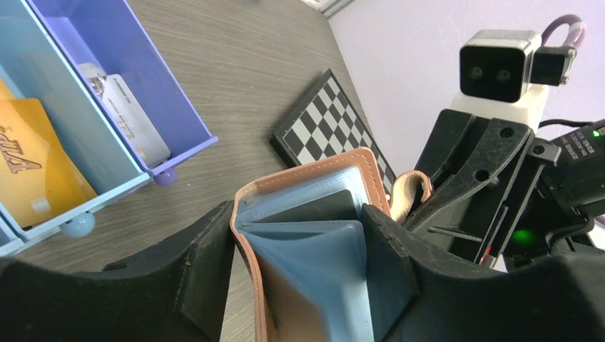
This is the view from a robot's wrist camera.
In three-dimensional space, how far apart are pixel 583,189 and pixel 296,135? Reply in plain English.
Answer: Approximately 338 mm.
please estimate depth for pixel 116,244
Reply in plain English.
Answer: 249 mm from the camera.
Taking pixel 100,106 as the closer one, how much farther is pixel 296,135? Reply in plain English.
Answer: by 274 mm
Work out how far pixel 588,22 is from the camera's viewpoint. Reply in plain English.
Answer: Somewhere near 579 mm.
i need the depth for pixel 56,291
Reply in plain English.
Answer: The depth is 43 mm.
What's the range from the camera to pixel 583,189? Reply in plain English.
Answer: Depth: 234 mm.
